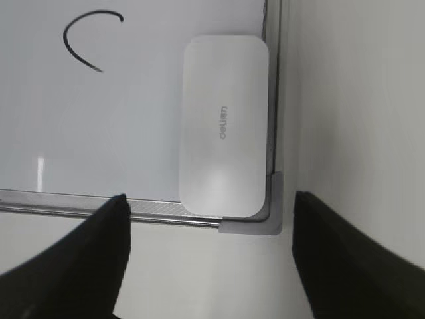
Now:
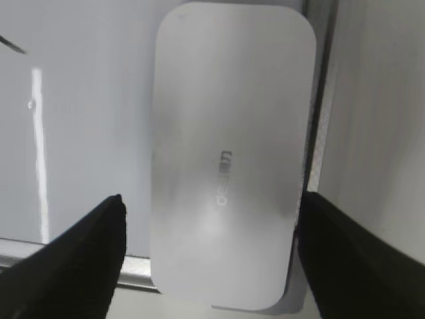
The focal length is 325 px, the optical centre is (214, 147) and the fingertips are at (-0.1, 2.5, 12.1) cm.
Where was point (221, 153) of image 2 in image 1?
[221, 107]
